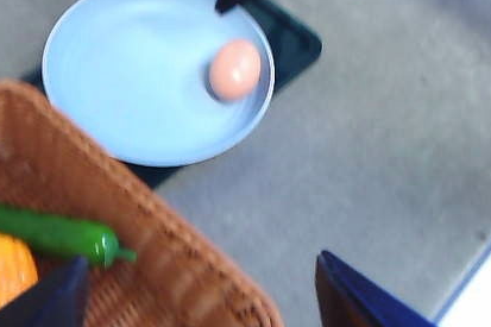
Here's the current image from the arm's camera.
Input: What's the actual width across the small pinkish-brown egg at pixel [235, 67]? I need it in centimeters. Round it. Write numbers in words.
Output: Five centimetres.
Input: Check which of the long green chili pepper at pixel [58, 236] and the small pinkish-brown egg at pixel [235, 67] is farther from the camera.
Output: The small pinkish-brown egg.
